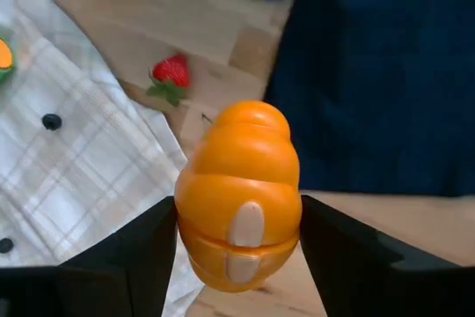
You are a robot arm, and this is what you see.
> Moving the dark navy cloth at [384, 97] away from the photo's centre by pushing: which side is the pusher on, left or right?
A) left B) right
A) left
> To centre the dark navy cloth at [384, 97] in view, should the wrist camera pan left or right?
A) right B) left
A) right
